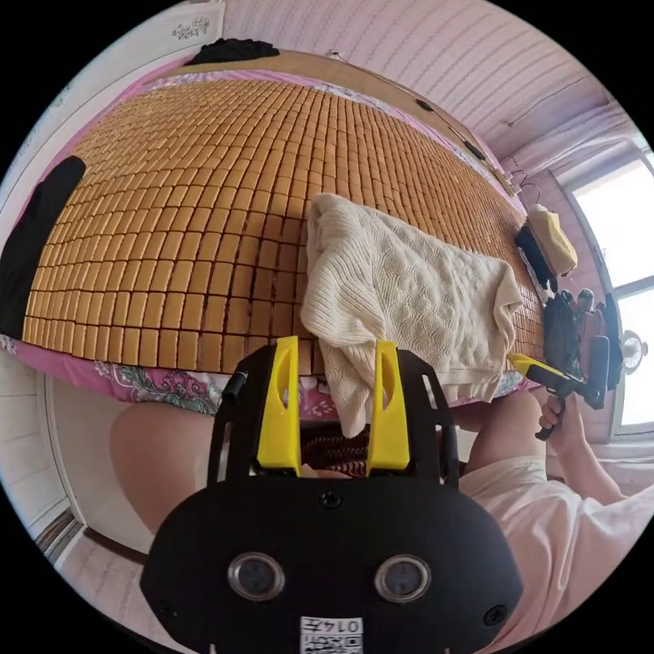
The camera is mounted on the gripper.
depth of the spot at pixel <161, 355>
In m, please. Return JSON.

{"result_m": 0.177}

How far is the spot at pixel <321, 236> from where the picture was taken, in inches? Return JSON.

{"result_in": 8.2}

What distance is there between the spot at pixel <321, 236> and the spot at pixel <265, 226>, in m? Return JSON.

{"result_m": 0.091}

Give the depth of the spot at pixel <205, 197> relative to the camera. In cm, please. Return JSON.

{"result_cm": 22.6}

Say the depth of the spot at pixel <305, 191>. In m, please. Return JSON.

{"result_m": 0.278}

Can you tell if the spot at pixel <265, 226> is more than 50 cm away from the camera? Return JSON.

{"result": false}

